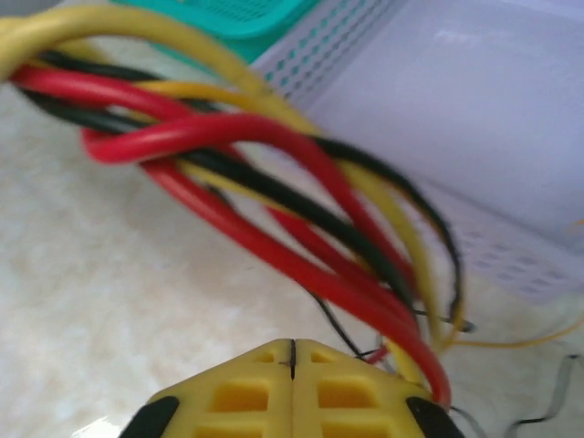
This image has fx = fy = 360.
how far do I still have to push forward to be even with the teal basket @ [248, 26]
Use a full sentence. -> Ignoring sideways offset, the teal basket is ahead of the fingertips along the gripper's pointing direction by 20.9 cm.
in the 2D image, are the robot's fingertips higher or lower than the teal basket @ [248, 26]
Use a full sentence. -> In the 2D image, the robot's fingertips appear lower than the teal basket @ [248, 26].
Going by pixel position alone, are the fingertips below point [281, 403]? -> No.
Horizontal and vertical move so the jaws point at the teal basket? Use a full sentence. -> The in-plane displacement between the gripper axis and the teal basket amounts to 2.9 cm to the left and 8.7 cm up.
